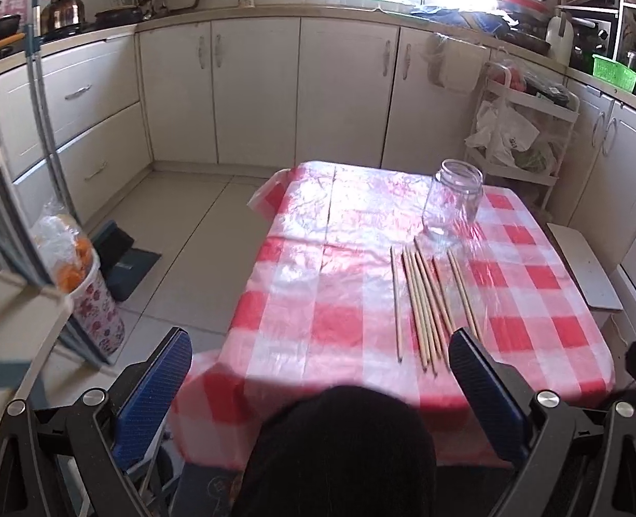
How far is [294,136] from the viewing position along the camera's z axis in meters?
1.231

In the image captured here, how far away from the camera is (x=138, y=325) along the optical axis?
0.815 meters

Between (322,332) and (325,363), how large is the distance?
41 mm

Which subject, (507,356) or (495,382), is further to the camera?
(507,356)

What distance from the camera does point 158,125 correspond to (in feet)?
4.155

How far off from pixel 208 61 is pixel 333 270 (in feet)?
3.713

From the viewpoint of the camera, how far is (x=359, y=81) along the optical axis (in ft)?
3.429

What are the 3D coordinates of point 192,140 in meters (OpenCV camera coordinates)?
(-0.572, -0.531, 1.304)

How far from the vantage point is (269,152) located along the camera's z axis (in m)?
1.299

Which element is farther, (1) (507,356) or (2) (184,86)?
(2) (184,86)

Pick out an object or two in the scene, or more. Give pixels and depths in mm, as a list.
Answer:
- pale tiled floor (186, 235): 1119 mm

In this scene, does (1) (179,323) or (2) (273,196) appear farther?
(1) (179,323)

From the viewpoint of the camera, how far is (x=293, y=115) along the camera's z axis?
117.2cm

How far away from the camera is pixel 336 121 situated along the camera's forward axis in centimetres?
115.7

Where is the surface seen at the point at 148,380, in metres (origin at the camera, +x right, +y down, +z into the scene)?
(-0.049, 0.036, 0.078)

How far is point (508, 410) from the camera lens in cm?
6.7

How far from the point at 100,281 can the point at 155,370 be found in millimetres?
767

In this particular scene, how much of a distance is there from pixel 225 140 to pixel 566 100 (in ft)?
4.619
